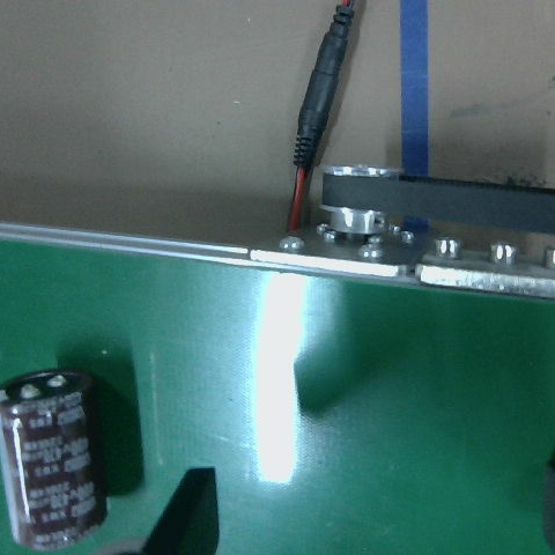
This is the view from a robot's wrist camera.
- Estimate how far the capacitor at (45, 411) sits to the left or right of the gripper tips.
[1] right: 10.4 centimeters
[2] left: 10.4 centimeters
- [2] left: 10.4 centimeters
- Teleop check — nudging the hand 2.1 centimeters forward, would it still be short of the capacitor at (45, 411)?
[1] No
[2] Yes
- [1] No
